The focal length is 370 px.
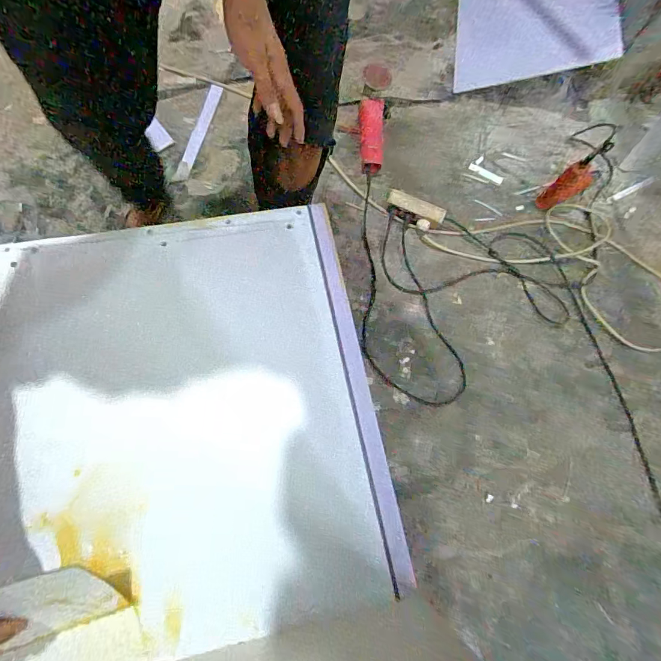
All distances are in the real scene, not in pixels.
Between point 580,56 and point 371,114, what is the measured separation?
0.710m

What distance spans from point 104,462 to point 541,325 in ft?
3.337

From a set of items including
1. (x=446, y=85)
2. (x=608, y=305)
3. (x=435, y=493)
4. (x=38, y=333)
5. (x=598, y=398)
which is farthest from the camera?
(x=446, y=85)

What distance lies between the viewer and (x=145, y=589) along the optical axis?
12.60 inches

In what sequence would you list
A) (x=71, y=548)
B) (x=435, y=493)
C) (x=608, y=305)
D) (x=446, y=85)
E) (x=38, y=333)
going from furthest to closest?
(x=446, y=85), (x=608, y=305), (x=435, y=493), (x=38, y=333), (x=71, y=548)

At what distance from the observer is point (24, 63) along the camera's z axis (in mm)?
433

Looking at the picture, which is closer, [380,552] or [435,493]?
[380,552]

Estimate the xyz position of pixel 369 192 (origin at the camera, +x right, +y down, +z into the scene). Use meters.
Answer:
(0.102, -0.382, 1.040)

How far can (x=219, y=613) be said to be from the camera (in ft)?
1.067

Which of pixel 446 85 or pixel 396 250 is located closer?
pixel 396 250

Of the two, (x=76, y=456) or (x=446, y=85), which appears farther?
(x=446, y=85)

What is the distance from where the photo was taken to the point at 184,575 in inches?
13.10

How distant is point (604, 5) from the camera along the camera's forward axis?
1213mm

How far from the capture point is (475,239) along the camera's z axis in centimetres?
108.6

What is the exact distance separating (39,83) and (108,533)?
548 mm

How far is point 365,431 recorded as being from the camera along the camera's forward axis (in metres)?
0.383

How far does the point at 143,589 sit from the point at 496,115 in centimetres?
147.4

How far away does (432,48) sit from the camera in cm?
124.9

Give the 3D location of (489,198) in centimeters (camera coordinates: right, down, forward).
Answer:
(47.1, -39.5, 115.1)

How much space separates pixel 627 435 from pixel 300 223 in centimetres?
96.1

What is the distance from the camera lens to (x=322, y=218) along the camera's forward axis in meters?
0.437

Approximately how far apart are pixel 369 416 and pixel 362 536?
0.117 metres

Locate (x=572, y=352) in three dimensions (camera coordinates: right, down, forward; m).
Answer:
(0.666, 0.062, 1.066)
